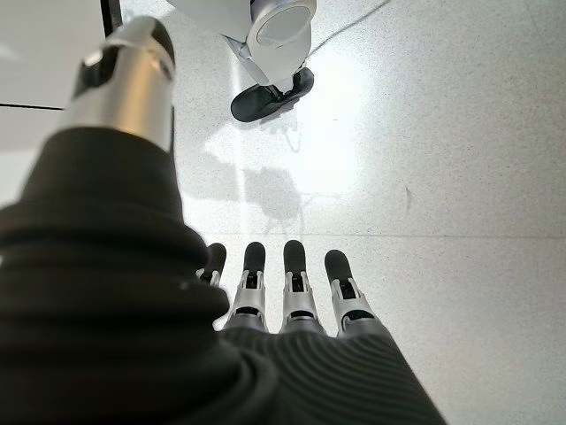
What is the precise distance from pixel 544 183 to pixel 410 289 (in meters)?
0.334

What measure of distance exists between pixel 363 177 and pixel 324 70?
0.238 meters

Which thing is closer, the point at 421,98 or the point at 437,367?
the point at 421,98

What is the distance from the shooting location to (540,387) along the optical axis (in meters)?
0.663

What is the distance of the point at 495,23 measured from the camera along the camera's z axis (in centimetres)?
52.2

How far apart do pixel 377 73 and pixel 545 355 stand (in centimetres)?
73.5

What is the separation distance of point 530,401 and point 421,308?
35.0 centimetres

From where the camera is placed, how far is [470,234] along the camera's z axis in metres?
0.608

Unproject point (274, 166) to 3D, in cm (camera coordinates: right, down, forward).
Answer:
(2.4, -7.2, 62.6)

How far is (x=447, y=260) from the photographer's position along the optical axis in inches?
24.66

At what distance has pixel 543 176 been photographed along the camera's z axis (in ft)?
1.853

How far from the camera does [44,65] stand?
1.348ft

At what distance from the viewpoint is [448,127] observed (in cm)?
56.8

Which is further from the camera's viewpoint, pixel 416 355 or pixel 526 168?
pixel 416 355

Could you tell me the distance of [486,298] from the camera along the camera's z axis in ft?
2.081

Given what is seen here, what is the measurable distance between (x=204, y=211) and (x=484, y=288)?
25.59 inches

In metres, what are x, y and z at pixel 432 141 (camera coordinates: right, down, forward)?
(0.342, -0.117, 0.577)

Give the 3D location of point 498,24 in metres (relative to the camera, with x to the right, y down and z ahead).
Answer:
(0.429, -0.319, 0.521)

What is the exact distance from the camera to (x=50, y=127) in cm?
42.0

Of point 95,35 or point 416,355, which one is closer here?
point 95,35

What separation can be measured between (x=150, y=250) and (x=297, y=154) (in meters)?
0.572
